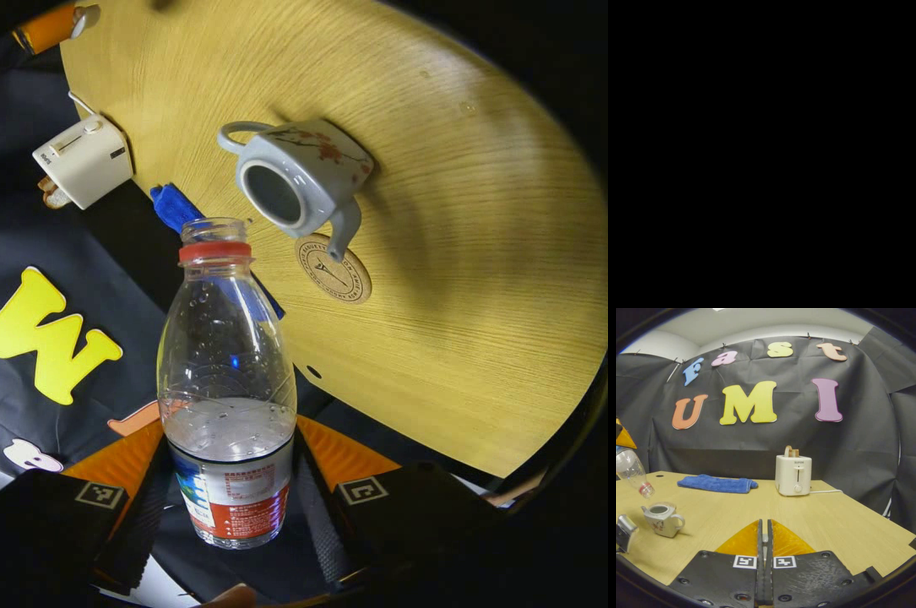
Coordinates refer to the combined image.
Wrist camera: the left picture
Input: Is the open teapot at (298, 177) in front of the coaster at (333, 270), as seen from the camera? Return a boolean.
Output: true
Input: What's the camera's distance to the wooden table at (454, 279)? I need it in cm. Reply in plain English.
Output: The range from the camera to the wooden table at (454, 279) is 17.8 centimeters.
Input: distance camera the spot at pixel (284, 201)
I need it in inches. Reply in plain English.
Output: The z-distance from the camera to the spot at pixel (284, 201) is 5.5 inches.
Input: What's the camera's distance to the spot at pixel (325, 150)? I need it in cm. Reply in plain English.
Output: The spot at pixel (325, 150) sits 12.1 centimeters from the camera.
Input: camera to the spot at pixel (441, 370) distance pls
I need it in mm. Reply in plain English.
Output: The spot at pixel (441, 370) appears at a camera distance of 271 millimeters.
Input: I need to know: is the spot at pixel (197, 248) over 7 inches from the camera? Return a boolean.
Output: false
